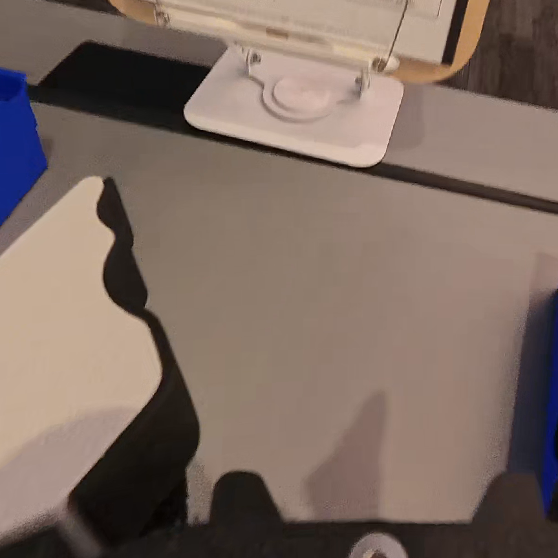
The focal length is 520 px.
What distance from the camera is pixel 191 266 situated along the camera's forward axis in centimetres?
48.0

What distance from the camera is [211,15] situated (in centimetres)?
43.8

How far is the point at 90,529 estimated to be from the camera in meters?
0.069

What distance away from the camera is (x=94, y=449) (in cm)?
7.1

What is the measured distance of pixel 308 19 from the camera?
0.416 m

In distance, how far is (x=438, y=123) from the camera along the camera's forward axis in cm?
56.9

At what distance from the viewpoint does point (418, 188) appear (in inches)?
20.32

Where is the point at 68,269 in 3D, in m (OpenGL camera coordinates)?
(-0.034, 0.003, -0.098)

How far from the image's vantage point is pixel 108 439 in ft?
0.235

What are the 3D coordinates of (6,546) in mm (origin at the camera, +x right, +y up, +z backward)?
(-26, -26, -65)

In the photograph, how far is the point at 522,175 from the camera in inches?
20.49
